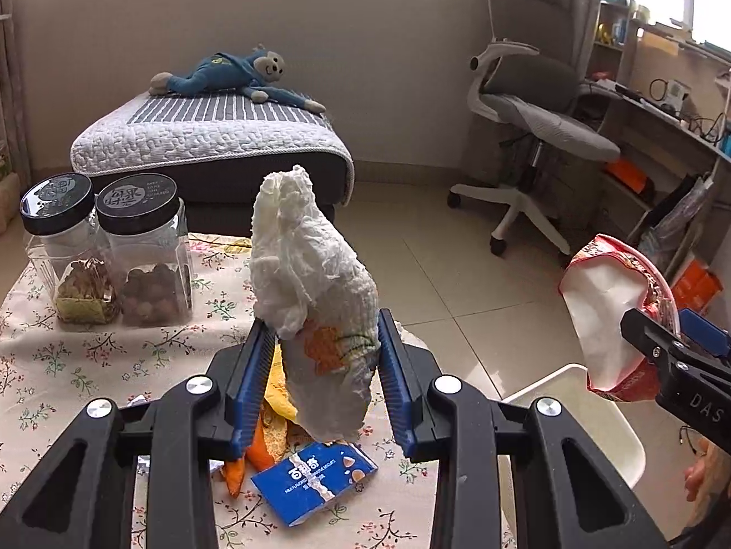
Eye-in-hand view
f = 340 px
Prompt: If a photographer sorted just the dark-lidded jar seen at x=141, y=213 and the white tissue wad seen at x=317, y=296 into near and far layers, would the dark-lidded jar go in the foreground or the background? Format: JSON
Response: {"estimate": "the background"}

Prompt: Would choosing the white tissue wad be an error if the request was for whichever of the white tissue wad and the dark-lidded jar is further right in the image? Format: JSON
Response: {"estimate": "no"}

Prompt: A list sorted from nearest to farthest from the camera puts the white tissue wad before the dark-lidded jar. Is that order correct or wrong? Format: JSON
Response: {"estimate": "correct"}

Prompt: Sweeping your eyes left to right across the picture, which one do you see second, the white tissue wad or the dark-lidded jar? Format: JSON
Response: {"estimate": "the white tissue wad"}

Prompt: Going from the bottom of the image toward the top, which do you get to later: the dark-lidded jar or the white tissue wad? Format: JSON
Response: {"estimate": "the dark-lidded jar"}

